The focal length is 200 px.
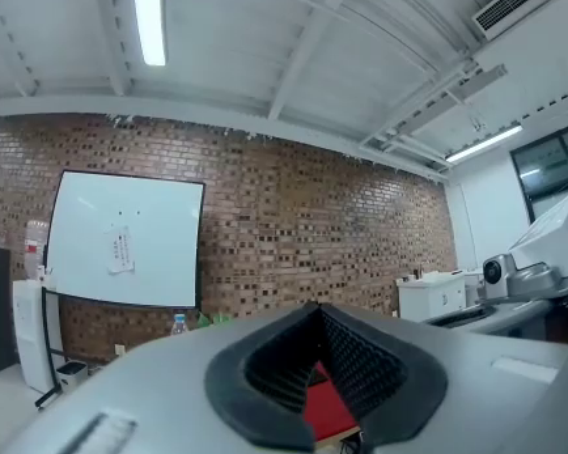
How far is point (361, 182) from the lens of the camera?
2.393 meters

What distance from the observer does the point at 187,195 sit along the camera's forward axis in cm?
145.7

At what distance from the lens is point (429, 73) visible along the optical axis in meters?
1.296

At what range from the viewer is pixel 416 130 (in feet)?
6.927

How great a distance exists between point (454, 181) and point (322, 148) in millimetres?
2889

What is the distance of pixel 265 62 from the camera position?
62.35 inches

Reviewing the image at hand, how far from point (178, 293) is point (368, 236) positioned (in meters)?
2.034

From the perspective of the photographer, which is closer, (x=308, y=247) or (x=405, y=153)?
(x=308, y=247)

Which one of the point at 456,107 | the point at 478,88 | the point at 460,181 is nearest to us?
the point at 478,88

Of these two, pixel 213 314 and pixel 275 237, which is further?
pixel 275 237

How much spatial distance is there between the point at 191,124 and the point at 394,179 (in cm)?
277.5

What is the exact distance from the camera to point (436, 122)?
6.968 feet

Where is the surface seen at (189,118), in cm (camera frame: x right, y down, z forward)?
(-103.4, -111.2, 185.5)

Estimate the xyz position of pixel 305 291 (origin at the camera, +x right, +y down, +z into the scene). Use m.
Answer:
(0.202, 0.638, 1.913)

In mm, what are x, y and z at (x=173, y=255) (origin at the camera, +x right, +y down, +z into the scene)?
(-788, 210, 1356)

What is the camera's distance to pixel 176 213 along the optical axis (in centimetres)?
140.9

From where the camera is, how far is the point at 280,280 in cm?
186.2

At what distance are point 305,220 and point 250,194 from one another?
2.036 ft

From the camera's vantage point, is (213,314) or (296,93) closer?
(213,314)

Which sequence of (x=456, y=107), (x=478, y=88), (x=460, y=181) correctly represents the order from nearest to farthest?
(x=478, y=88)
(x=456, y=107)
(x=460, y=181)

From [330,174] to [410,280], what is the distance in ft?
5.642

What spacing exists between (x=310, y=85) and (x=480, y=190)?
3.428 m

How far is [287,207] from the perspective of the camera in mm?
2016
